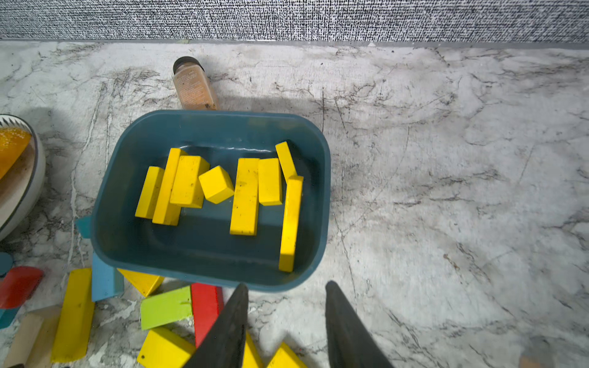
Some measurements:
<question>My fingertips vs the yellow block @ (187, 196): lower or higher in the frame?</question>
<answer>In the frame, the fingertips appear lower than the yellow block @ (187, 196).</answer>
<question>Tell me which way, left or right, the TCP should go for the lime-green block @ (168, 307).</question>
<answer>Left, that's it.</answer>
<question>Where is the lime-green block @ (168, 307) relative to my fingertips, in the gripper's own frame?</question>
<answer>Move the gripper 13.4 centimeters to the left, 13.7 centimeters down and 8.3 centimeters forward.</answer>
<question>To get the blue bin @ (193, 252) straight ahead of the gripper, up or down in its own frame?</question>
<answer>In the tool frame, the vertical direction toward the blue bin @ (193, 252) is down.</answer>
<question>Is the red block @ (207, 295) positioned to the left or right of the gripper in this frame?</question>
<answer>The answer is left.</answer>
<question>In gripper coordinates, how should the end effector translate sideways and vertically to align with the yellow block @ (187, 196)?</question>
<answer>The in-plane displacement from the gripper axis to the yellow block @ (187, 196) amounts to 12.2 centimeters to the left and 4.1 centimeters down.</answer>
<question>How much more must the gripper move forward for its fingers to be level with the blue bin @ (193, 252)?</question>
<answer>Around 12.8 centimeters to go.</answer>
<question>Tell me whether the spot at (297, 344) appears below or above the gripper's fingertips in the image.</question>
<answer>The spot at (297, 344) appears below the gripper's fingertips in the image.</answer>
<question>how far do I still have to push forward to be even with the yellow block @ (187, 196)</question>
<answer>About 15.0 centimeters.</answer>
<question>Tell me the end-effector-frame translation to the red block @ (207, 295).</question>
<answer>In the gripper's frame, the offset from the fingertips to the red block @ (207, 295) is 9.0 centimeters to the left, 12.4 centimeters down and 8.8 centimeters forward.</answer>
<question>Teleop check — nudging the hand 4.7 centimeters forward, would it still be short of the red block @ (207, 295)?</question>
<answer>yes</answer>
